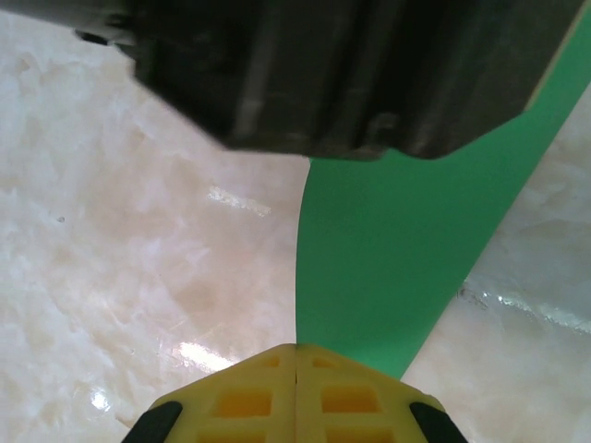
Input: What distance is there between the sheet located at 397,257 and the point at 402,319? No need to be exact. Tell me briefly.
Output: It's about 3 centimetres.
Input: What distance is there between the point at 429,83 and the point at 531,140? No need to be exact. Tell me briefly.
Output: It's about 15 centimetres.
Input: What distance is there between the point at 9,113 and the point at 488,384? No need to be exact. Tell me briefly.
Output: It's about 32 centimetres.
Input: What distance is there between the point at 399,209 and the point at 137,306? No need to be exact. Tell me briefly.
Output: It's about 15 centimetres.
